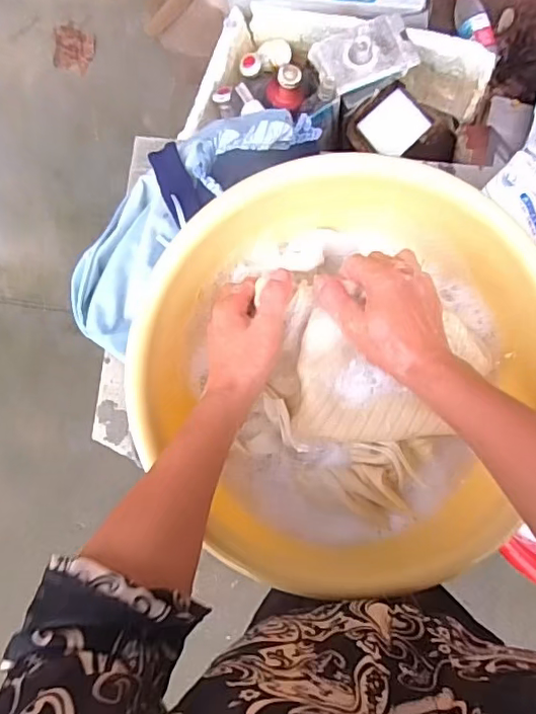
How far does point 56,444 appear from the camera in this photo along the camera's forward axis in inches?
59.22

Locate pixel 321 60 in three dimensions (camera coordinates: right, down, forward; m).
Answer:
(0.109, -0.607, 1.212)

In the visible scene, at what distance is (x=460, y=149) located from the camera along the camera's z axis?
1.209 meters

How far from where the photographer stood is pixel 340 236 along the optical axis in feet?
1.972

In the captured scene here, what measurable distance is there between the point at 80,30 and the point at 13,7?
0.240 metres

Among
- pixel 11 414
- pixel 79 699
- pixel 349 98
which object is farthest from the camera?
pixel 11 414

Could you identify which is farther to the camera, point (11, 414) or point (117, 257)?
point (11, 414)

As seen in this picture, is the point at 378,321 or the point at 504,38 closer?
the point at 378,321

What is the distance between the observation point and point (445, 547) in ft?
1.613

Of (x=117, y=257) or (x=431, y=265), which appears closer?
(x=431, y=265)

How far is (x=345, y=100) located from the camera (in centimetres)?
121.1

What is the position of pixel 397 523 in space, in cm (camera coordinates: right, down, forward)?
(12.6, 16.4, 54.7)

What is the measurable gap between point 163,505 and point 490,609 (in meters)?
1.158

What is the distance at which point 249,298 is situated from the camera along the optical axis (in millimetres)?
531

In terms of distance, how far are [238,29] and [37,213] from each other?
706mm

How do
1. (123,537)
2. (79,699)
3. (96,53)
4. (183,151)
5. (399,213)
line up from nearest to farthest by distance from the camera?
(79,699) → (123,537) → (399,213) → (183,151) → (96,53)

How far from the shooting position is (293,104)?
1277 mm

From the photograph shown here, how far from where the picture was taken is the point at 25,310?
61.01 inches

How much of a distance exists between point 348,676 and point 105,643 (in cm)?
14.6

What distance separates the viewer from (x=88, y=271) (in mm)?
1051

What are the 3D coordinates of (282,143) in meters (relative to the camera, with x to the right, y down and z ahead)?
(0.022, -0.350, 0.962)

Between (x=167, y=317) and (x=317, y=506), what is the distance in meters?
0.234

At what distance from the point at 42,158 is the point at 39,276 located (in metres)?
0.347
